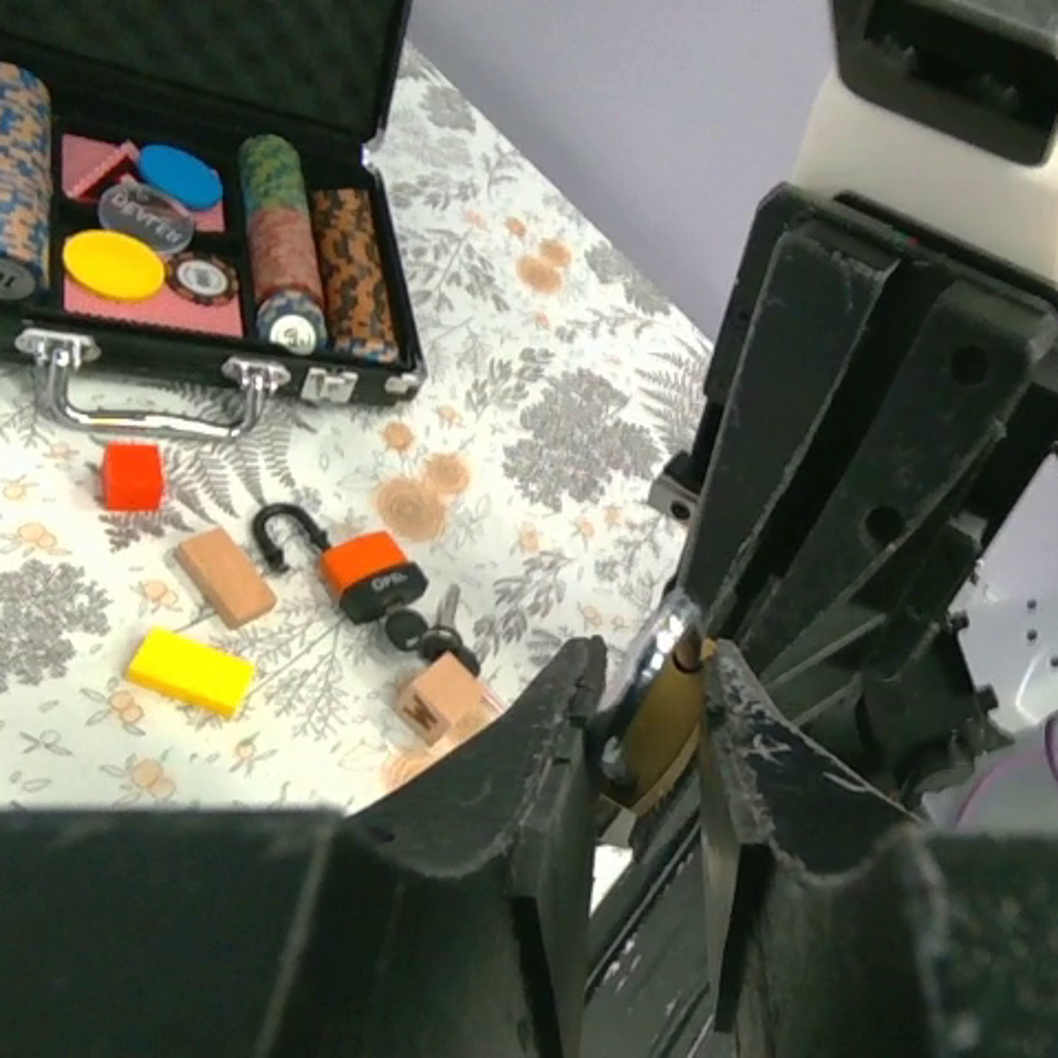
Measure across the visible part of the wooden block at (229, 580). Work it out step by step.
True size ≈ 5.1 cm
Opposite edges: (194, 538), (257, 615)
Size in the image = √((257 - 194)² + (615 - 538)²) = 99 px
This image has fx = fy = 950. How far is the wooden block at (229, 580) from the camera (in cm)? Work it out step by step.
Depth = focal length × true size / size in the image = 950 × 5.1 / 99 = 48.9 cm
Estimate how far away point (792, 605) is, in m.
0.18
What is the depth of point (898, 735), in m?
0.52
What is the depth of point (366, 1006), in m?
0.04
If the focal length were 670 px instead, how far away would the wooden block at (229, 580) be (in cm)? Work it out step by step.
Depth = focal length × true size / size in the image = 670 × 5.1 / 99 = 34.5 cm
